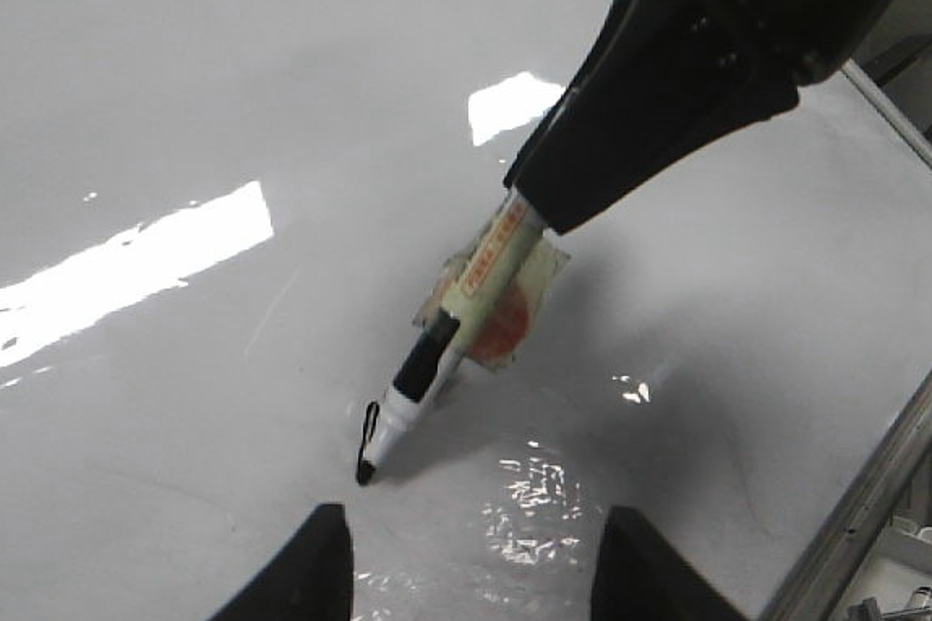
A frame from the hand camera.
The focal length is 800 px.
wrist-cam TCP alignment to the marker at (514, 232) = 1.4 centimetres right / 1.9 centimetres up
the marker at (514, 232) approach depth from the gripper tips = 12.5 centimetres
